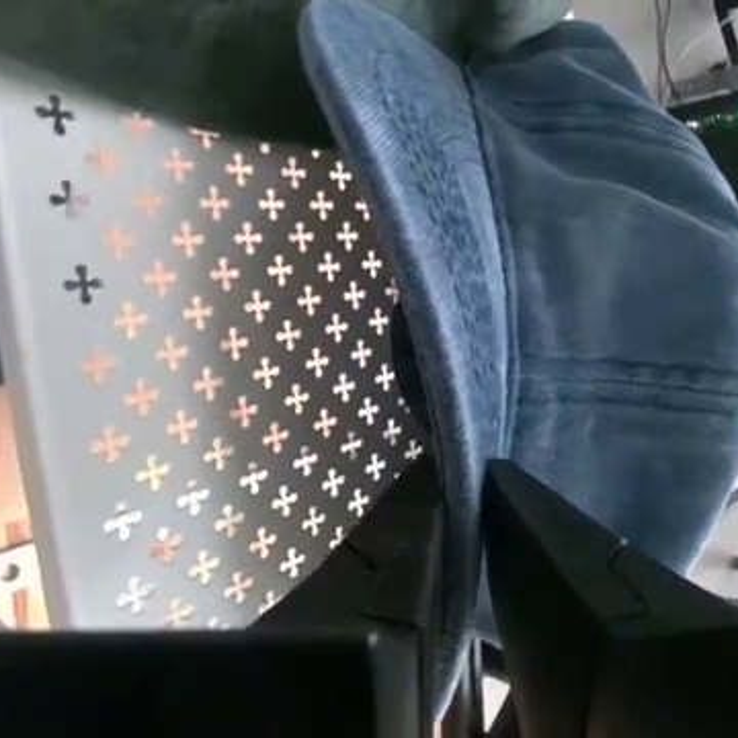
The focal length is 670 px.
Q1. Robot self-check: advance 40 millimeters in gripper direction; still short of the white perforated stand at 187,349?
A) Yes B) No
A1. B) No

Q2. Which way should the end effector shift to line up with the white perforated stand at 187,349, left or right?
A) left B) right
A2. A) left

